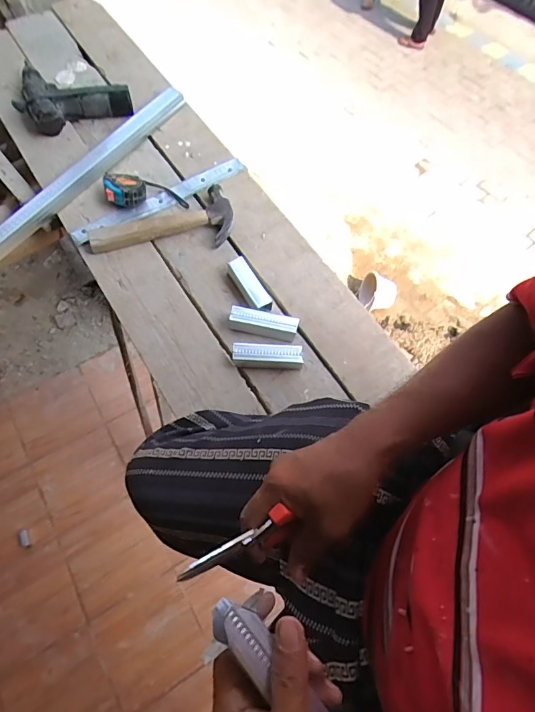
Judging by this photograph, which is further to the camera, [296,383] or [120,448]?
[120,448]

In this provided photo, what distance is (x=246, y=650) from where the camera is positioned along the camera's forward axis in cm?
29.5

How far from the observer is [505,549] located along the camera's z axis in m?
0.288

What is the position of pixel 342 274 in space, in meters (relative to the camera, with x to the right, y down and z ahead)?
(0.507, -0.547, 2.875)

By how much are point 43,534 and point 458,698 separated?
209.6 centimetres

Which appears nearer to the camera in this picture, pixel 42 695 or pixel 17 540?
pixel 42 695

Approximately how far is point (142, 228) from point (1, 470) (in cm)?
183.2

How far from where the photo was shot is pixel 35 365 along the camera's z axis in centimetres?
226.4

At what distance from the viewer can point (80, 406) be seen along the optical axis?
6.848 ft

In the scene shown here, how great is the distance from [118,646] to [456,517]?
6.210 feet

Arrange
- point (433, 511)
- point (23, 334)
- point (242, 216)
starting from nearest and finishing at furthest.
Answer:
point (433, 511) → point (242, 216) → point (23, 334)

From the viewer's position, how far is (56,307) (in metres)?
2.390

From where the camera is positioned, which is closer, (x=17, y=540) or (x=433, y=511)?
(x=433, y=511)

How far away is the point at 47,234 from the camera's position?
82.7 cm

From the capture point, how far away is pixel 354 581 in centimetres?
41.7

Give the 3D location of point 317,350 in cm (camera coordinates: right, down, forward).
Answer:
(8.0, -0.9, 67.3)

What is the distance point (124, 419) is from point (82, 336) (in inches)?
21.51

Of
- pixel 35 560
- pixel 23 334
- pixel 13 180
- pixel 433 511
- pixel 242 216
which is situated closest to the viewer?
pixel 433 511

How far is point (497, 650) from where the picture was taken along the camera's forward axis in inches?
10.34

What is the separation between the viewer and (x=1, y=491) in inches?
77.58

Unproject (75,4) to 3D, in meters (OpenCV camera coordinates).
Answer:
(-0.483, -0.888, 1.077)

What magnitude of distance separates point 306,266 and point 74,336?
76.59 inches

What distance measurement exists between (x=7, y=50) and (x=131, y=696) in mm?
2137
